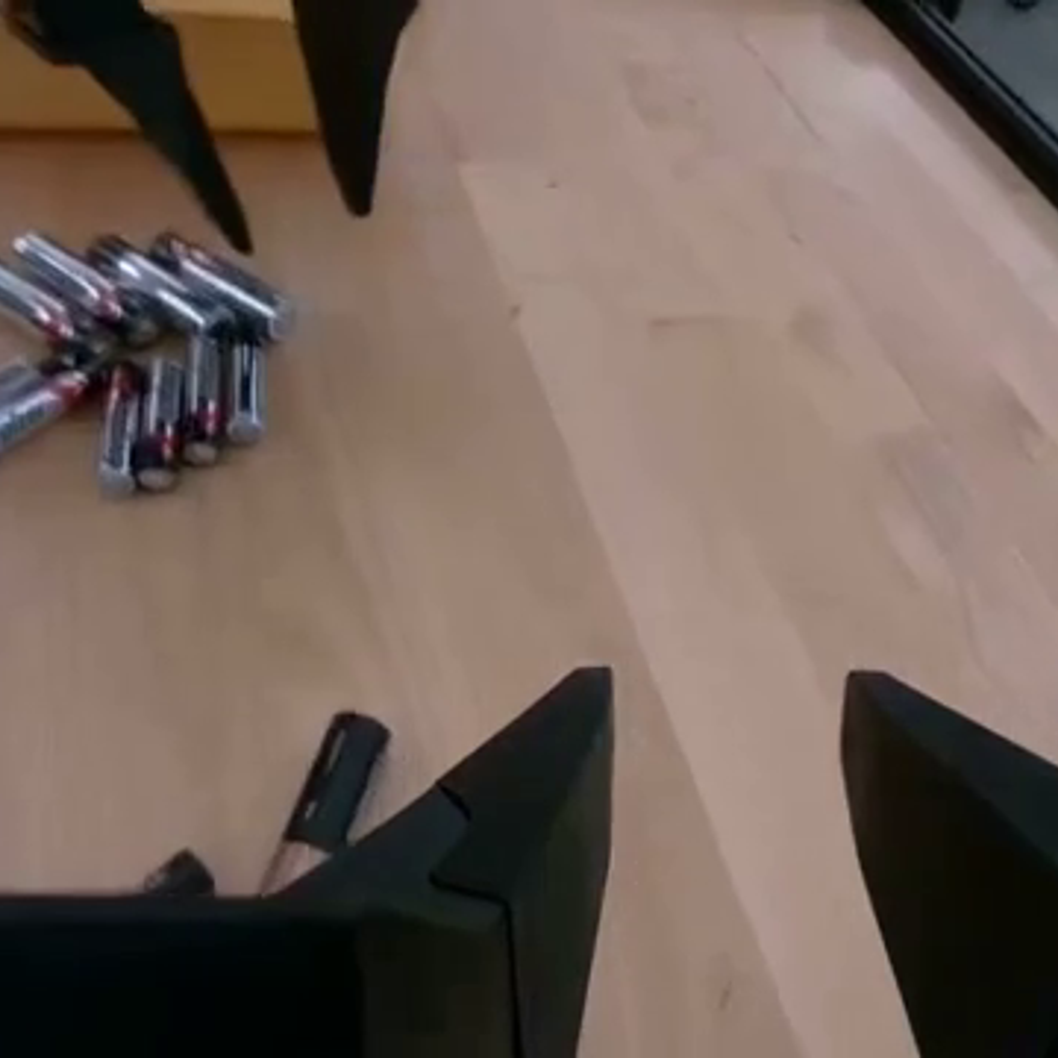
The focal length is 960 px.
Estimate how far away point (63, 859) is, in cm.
19.1
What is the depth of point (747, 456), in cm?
31.0
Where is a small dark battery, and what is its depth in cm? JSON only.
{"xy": [204, 424], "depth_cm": 26.0}
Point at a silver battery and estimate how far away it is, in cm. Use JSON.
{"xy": [210, 274], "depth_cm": 28.9}
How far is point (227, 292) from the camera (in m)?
0.288
